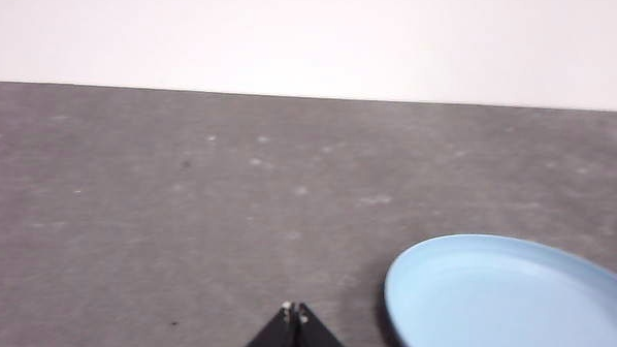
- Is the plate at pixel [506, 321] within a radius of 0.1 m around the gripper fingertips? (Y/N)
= N
